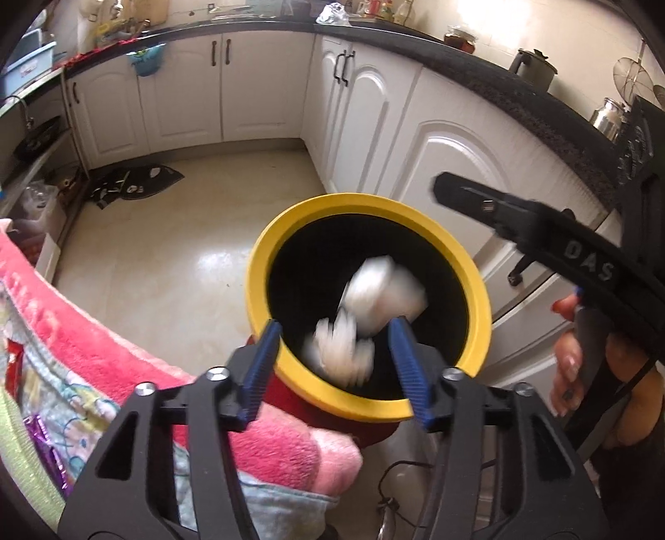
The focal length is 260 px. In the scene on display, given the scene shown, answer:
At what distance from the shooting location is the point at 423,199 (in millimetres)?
436

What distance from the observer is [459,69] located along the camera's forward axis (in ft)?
0.82

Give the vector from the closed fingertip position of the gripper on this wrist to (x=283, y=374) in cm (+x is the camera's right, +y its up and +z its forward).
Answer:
(-3.7, -5.0, 5.4)

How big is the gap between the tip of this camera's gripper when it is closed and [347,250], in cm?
24.5

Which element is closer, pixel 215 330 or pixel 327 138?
pixel 215 330

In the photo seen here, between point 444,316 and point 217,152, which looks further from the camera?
point 217,152

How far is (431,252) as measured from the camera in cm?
33.1

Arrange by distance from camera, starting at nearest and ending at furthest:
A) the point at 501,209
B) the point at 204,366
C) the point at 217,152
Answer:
the point at 501,209 → the point at 204,366 → the point at 217,152

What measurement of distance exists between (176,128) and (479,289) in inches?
53.97

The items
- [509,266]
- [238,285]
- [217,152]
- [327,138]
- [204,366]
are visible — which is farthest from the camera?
[217,152]

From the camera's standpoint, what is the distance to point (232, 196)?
1.05 m

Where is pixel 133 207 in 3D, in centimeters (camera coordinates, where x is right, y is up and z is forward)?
(-92.0, 26.5, 90.4)

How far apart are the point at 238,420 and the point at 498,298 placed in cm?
34.7

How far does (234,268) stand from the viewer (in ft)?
2.73

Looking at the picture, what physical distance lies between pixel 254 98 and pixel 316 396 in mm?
1261

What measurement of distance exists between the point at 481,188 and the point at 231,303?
77.5cm

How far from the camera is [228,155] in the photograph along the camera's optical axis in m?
1.22

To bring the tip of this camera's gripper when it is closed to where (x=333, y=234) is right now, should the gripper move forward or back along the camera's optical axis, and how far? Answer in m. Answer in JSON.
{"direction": "forward", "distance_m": 0.211}

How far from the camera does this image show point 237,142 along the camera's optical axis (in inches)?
46.01

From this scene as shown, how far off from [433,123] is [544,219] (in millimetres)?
389

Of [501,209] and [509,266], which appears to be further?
[509,266]

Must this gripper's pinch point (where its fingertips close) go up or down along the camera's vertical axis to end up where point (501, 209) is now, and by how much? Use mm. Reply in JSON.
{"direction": "up", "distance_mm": 57}

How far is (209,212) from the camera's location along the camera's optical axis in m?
0.97

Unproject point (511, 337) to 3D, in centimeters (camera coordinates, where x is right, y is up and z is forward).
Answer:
(24.3, -9.9, 27.5)

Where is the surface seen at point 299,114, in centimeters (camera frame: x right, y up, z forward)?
(-16.5, 76.2, 113.1)

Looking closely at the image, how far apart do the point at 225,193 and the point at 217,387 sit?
113.4cm

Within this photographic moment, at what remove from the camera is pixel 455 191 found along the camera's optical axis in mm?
114
